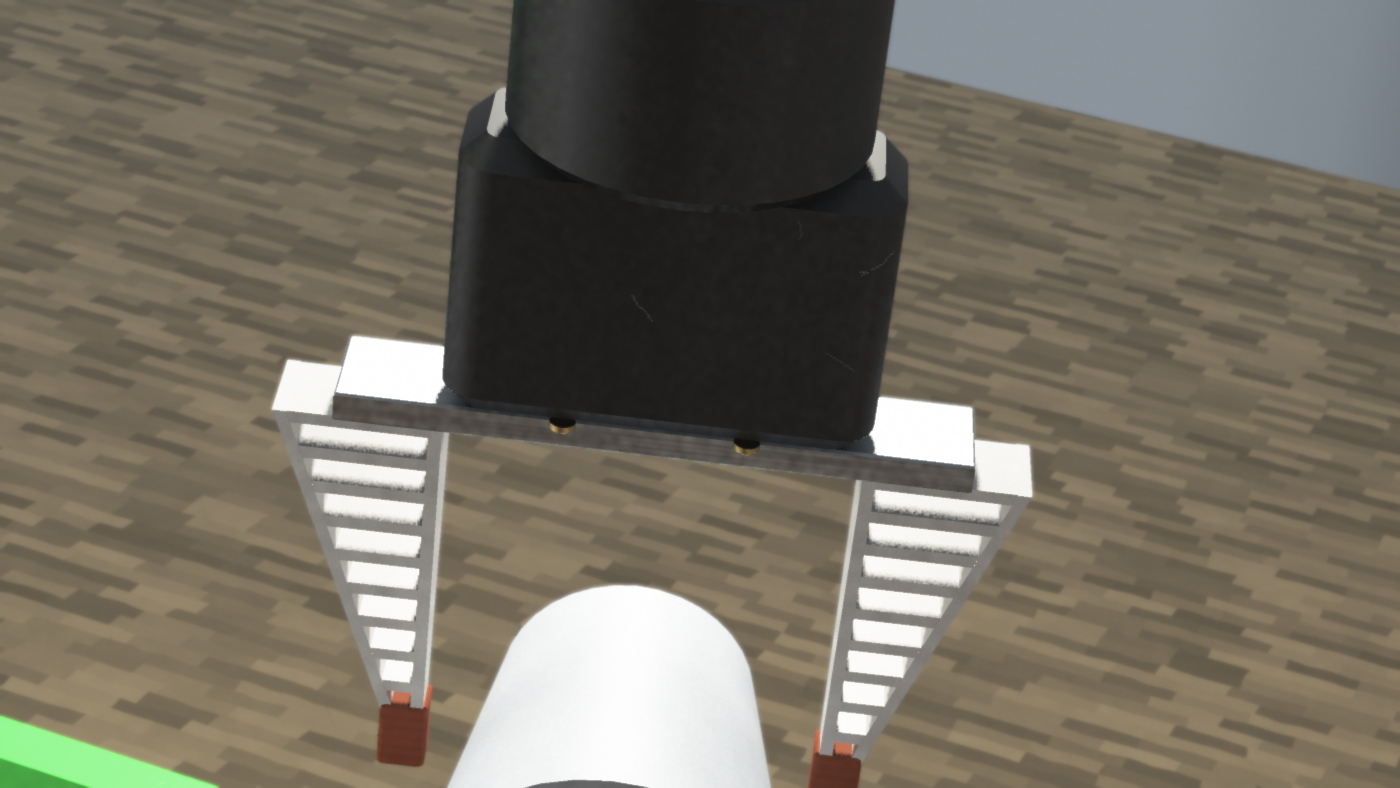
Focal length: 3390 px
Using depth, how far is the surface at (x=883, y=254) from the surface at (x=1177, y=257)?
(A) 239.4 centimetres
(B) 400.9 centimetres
B
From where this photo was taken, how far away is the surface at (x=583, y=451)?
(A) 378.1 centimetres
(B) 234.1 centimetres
A
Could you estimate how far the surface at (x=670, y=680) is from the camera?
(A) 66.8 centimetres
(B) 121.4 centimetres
A
